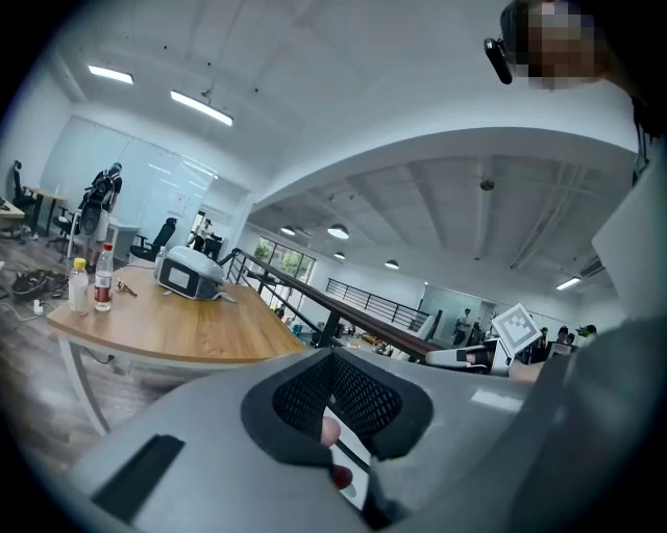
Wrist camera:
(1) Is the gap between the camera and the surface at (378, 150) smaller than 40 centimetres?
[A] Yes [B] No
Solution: B
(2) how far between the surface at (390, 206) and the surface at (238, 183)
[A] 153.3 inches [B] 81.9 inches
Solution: A
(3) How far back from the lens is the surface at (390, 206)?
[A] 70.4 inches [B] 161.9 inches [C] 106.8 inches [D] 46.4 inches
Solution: B
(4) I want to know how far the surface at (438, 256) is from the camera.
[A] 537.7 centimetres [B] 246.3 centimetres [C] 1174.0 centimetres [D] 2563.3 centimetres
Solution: A
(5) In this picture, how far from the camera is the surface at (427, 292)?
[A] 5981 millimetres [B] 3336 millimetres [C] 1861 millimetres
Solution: A
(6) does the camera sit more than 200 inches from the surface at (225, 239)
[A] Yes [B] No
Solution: B
